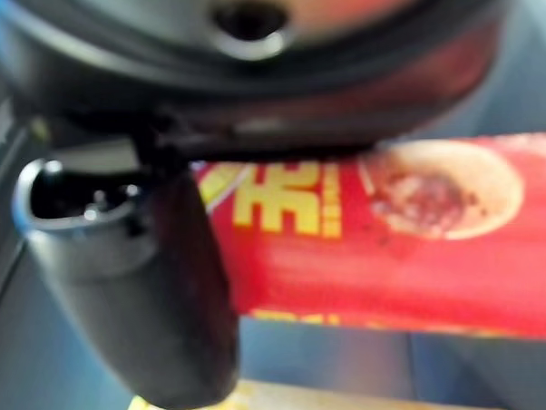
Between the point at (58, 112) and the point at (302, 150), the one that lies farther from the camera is the point at (302, 150).
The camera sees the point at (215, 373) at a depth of 7.5 cm.
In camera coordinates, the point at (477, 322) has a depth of 7.5 cm.
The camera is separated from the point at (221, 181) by 7.7 cm.
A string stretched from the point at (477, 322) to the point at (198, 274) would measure 7.8 cm.
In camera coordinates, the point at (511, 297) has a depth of 7.2 cm.
